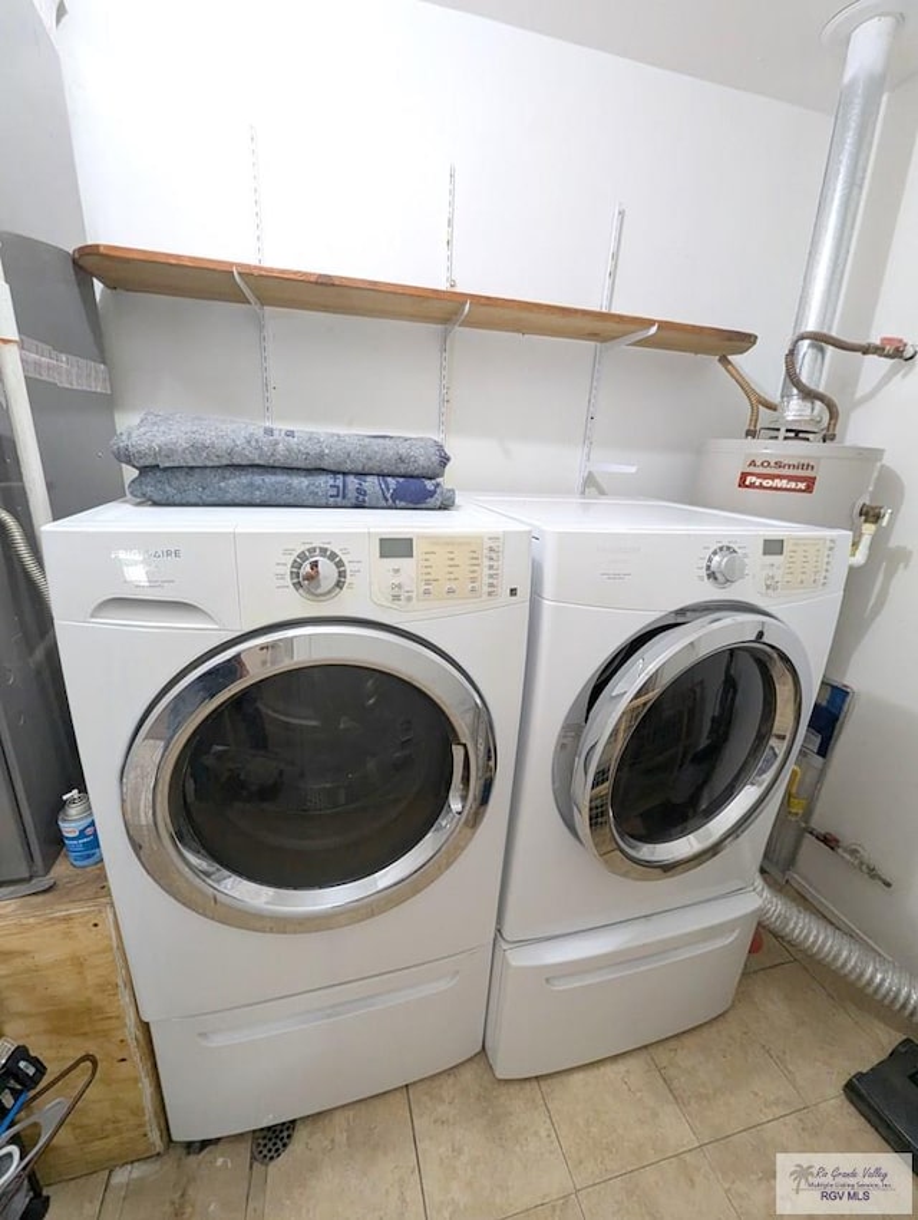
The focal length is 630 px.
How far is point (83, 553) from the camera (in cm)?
86.0
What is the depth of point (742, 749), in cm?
132.1
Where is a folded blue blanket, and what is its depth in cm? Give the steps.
Position in the image: (273, 448)
Opposite edges: (115, 439), (448, 457)
Span in the image = √((448 - 115)² + (457 - 439)²) = 333 px
Actual span ≈ 58.9 cm
Depth = focal length · actual span / span in the image = 630 · 58.9 / 333 = 111.4 cm
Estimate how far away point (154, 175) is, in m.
1.418
